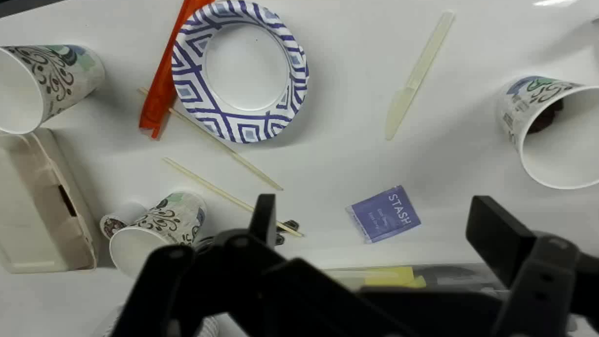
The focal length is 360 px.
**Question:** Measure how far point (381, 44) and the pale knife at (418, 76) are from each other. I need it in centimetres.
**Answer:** 5.3 centimeters

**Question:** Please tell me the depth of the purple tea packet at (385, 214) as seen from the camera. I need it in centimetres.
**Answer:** 47.0 centimeters

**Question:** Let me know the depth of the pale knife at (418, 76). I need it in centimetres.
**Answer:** 39.2 centimeters

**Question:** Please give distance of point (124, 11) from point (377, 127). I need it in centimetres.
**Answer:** 32.1 centimeters

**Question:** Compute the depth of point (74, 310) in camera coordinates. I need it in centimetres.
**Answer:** 67.7 centimeters

